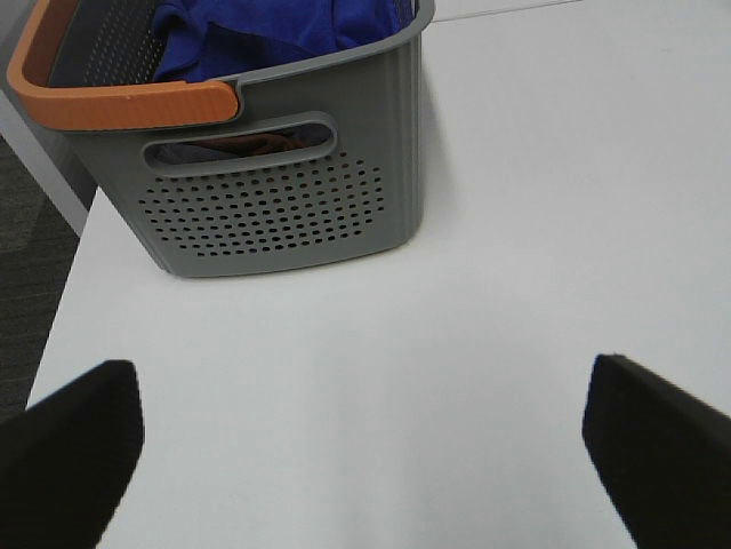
1. Do you disagree or agree: the gripper isn't to the left of the orange handle near column 125, row 102 in the wrist camera image.
Agree.
2. Do you disagree or agree: the gripper isn't to the left of the orange handle near column 125, row 102 in the wrist camera image.
Agree.
